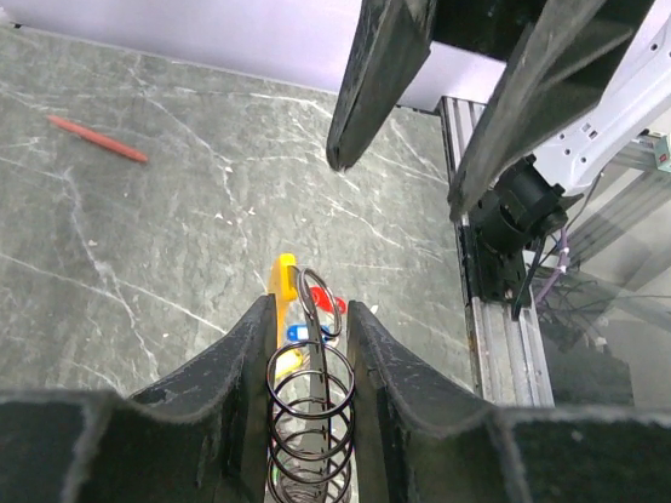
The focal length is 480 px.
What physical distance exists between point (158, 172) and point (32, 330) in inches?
9.42

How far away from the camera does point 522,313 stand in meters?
0.617

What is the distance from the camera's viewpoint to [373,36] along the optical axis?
0.128 meters

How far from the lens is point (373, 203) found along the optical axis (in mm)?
659

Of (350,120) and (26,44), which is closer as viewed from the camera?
(350,120)

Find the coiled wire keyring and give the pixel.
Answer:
[310,424]

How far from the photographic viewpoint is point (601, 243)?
1.178 m

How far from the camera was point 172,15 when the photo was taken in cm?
70.5

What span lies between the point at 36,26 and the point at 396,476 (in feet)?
2.942

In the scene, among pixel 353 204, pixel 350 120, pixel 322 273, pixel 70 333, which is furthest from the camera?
pixel 353 204

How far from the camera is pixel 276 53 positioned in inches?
29.72

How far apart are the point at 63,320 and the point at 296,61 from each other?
0.525 m

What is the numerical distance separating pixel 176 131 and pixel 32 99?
0.631ft

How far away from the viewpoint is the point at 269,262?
569mm

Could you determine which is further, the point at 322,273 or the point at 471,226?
the point at 471,226

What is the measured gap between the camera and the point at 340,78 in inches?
31.00

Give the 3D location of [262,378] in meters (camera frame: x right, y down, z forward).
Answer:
(-0.018, 0.031, 0.114)

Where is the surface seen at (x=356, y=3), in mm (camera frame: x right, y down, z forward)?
(30, -359, 683)
